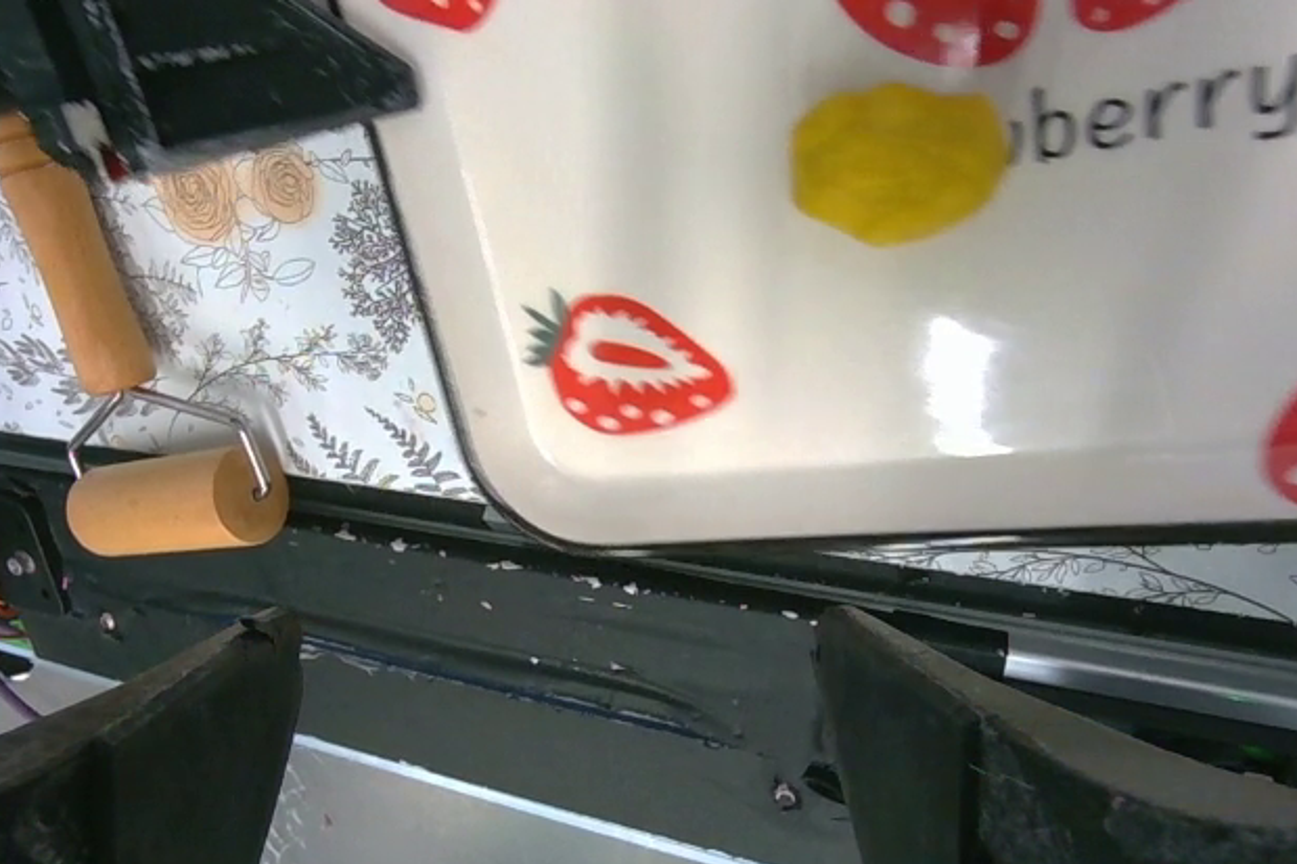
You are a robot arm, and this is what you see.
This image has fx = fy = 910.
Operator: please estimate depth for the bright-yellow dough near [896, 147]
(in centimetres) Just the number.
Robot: 22.4
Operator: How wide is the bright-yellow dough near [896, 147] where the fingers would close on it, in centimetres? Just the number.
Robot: 5.2
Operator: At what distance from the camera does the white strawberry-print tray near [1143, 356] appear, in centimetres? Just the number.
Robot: 22.7
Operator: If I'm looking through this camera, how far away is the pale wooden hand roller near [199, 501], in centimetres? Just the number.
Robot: 34.9
